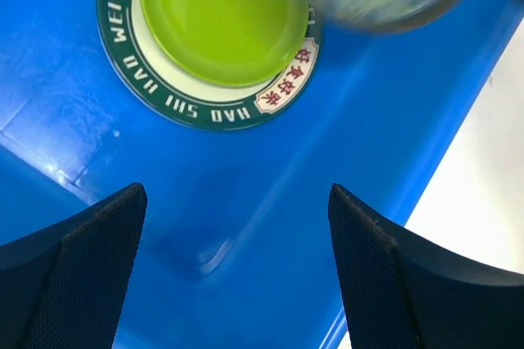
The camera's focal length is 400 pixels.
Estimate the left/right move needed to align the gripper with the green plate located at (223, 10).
0.020m to the left
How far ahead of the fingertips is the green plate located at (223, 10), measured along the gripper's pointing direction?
0.226m
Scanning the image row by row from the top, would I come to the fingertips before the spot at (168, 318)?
yes
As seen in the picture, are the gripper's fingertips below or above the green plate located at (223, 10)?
below
